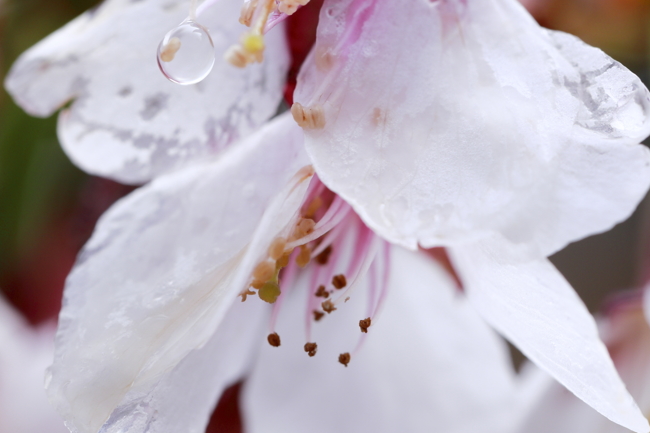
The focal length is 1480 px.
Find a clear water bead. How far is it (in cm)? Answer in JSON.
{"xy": [186, 53], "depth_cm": 6.0}
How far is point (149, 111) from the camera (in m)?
0.06
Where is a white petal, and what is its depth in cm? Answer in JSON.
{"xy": [468, 106], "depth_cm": 5.7}
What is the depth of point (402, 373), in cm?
7.1
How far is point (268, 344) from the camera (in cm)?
6.9
